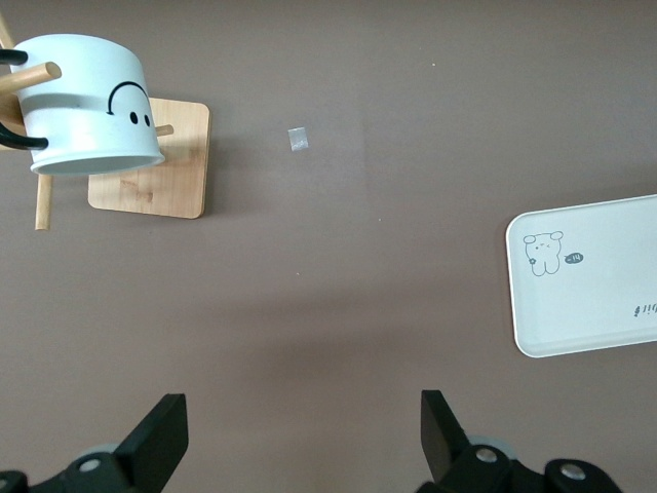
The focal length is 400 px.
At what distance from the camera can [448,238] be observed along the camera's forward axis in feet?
1.899

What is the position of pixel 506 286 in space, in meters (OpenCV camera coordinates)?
(0.259, 0.052, 0.587)

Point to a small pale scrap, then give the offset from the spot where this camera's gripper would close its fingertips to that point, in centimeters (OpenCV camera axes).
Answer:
(298, 140), offset (-3.7, -21.9, 39.7)

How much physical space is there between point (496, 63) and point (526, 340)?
405 millimetres

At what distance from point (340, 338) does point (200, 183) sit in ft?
0.981

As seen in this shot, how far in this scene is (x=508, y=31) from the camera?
21.77 inches

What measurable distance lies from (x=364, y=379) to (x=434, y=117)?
39.4 centimetres

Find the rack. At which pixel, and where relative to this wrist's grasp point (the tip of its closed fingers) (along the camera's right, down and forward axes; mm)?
(169, 183), offset (-216, -157, 390)

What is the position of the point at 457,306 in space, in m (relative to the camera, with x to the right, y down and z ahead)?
(0.186, 0.082, 0.588)

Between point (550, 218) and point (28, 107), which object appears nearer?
point (28, 107)

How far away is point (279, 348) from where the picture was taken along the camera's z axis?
58.7cm

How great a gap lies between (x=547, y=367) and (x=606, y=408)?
0.116m

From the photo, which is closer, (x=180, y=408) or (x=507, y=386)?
(x=180, y=408)

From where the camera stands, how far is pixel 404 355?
59.2cm

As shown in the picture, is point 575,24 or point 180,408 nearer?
point 180,408

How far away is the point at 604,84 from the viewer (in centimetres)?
56.3

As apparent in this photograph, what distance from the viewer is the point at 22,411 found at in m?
0.586

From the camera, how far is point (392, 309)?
0.586m

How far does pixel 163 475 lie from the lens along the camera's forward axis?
130 mm
